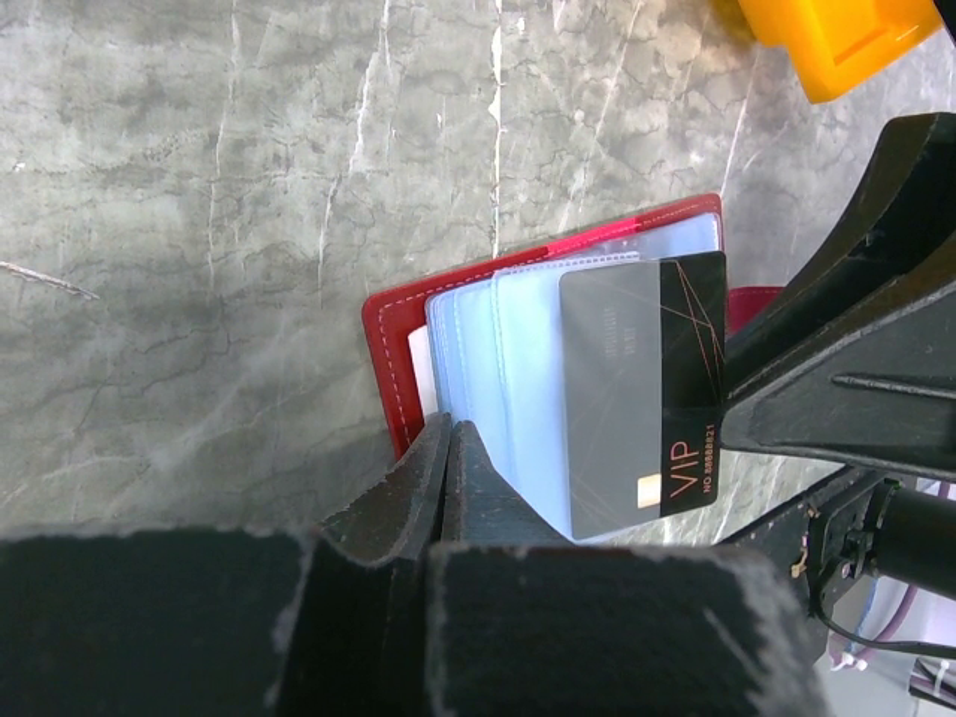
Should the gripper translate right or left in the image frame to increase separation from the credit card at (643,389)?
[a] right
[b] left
[b] left
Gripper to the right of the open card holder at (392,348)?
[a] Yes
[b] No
[a] Yes
